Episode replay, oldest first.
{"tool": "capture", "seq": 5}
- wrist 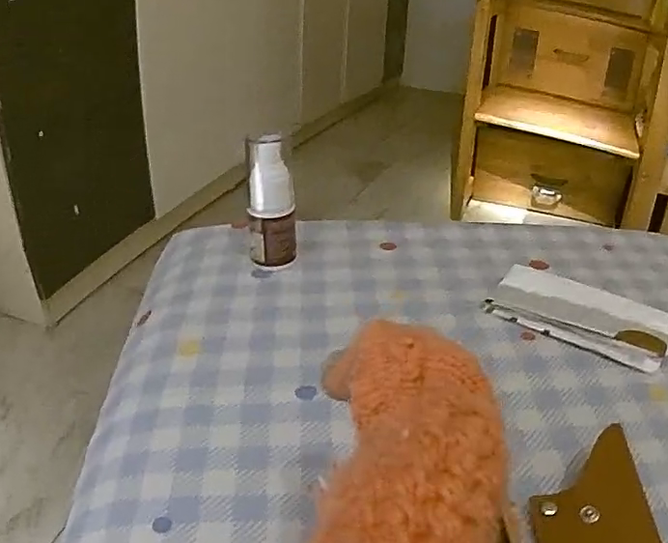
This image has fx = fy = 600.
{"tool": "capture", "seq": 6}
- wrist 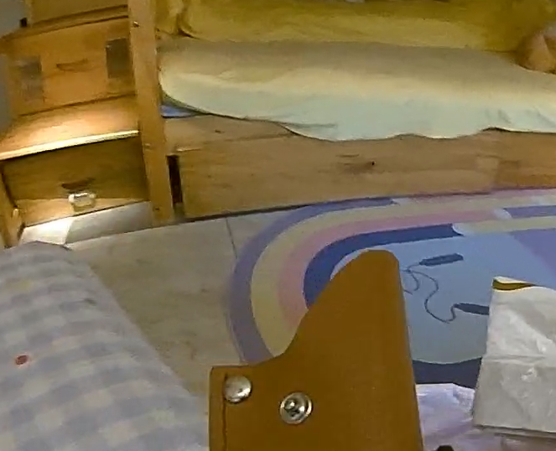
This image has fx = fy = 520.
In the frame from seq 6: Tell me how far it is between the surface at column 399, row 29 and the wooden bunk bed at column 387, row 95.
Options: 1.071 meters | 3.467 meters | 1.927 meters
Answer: 1.071 meters
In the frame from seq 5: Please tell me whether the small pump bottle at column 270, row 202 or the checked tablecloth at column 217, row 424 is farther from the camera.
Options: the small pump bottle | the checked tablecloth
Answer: the small pump bottle
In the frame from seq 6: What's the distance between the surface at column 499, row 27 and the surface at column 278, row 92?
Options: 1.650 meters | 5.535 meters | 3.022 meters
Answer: 1.650 meters
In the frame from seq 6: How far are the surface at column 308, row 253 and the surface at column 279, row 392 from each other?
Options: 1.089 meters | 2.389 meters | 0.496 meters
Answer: 1.089 meters
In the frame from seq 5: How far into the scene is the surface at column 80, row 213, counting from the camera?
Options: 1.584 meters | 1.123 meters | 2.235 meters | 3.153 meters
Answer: 1.123 meters
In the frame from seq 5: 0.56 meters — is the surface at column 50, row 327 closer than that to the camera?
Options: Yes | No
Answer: No
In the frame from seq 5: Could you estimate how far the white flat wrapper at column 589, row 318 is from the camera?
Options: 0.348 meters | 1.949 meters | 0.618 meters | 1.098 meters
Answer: 0.348 meters
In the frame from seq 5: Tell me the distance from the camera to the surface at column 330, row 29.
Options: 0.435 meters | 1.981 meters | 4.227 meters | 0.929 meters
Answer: 1.981 meters
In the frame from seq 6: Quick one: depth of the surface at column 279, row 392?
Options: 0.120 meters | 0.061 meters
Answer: 0.120 meters
